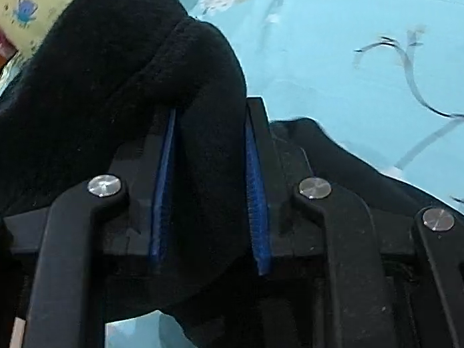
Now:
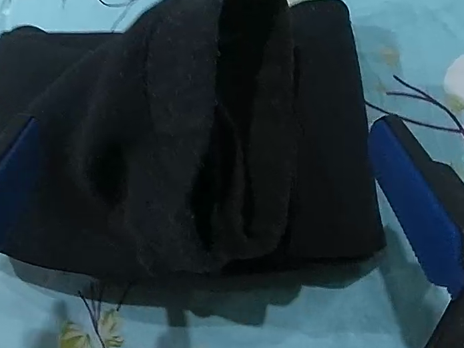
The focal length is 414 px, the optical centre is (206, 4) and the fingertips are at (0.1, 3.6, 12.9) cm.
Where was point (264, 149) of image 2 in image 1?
out of view
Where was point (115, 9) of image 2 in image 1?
[433, 117]
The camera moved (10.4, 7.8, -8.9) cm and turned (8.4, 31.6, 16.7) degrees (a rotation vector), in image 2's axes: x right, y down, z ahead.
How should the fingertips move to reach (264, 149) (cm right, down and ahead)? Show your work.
In image 1: out of view, so can't triangulate
Depth ≈ 14.5 cm
Right of the camera ≈ 2.2 cm
Down from the camera ≈ 5.4 cm
Offset = (right, down, depth) - fingertips = (2.2, 5.4, 14.5) - (0.1, 3.6, 12.9) = (2.1, 1.8, 1.6) cm
Between the fingers? no
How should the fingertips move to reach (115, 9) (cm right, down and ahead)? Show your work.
In image 1: (433, 117)
Lens distortion: significant, but it mostly cancels in the depth
Corrected for the turn = (433, 117) rotated by (-8.4, -31.6, -16.7) degrees = (219, 132)
Shift in y = 132 - 9 = 123 px
Pixels from centre = 132 - 4 = 128 px
Depth = (focal length × move down - pixels from centre × move ahead) / shift = (414 × 7.8 - 128 × (-8.9)) / 123 = (3229.2 - (-1139.2)) / 123 = 4368.4 / 123 = 35.5 cm
Right of the camera = (x - centre x) × depth / focal length = (115 - 206) × 35.5 / 414 = -7.8 cm
Down from the camera = (y - centre y) × depth / focal length = (9 - 4) × 35.5 / 414 = 0.4 cm
Offset = (right, down, depth) - fingertips = (-7.8, 0.4, 35.5) - (0.1, 3.6, 12.9) = (-7.9, -3.2, 22.6) cm
Between the fingers? no
